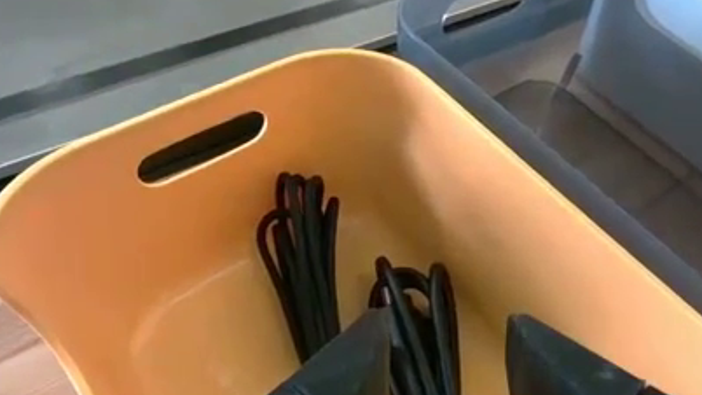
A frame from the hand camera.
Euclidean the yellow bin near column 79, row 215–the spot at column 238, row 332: 7.1 centimetres
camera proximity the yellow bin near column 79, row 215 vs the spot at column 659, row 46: the yellow bin near column 79, row 215
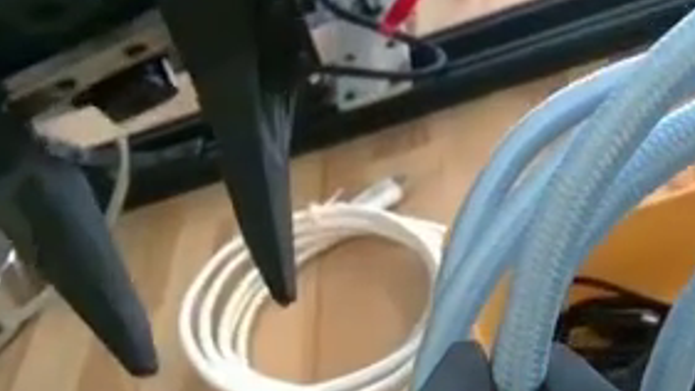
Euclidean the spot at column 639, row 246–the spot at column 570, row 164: 24.3 centimetres
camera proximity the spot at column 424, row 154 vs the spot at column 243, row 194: the spot at column 243, row 194
